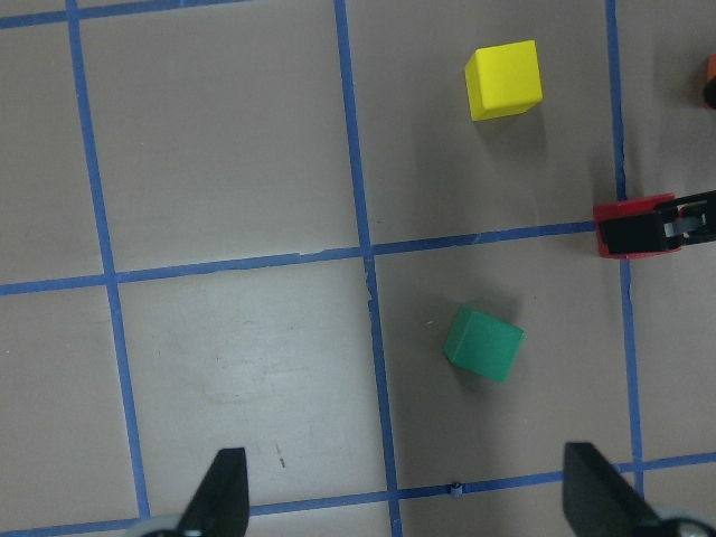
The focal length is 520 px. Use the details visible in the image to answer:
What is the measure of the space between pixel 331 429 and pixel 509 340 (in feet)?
0.621

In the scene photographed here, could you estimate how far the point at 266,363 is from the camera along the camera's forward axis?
0.493 m

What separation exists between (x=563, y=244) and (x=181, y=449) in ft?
1.352

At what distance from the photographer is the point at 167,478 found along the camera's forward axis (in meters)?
0.501

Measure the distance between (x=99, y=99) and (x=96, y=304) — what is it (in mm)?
189

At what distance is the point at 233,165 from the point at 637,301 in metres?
0.401

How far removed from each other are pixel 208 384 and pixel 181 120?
0.247 meters

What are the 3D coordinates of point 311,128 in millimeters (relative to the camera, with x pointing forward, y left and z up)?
(475, 45, 131)

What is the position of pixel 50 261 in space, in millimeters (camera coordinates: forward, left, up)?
(481, 288, 9)

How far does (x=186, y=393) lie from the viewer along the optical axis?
49.4 centimetres

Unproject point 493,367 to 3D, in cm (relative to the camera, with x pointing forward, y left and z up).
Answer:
(44.4, -11.4, -8.3)

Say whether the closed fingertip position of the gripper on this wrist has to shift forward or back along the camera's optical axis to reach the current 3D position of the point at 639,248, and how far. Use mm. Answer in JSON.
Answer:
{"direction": "forward", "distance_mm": 224}

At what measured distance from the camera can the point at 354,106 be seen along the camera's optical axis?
0.474 m

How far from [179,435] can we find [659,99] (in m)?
0.551

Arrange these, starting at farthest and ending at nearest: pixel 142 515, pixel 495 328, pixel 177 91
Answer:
pixel 142 515 → pixel 177 91 → pixel 495 328

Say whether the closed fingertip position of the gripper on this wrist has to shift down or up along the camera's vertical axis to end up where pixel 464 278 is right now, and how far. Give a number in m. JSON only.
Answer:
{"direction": "up", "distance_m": 0.051}

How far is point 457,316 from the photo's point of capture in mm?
487

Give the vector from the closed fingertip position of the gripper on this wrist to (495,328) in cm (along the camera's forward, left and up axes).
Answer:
(28.1, -10.2, 0.8)

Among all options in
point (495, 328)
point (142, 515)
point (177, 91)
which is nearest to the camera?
point (495, 328)

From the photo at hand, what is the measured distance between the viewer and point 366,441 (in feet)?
1.642

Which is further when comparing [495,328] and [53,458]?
[53,458]

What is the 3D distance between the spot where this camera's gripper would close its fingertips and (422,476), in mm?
375

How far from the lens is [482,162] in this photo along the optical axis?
48.0 centimetres

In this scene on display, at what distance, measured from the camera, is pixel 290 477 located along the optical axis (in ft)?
1.648

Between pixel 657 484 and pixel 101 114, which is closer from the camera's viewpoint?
pixel 101 114

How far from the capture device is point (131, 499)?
501mm
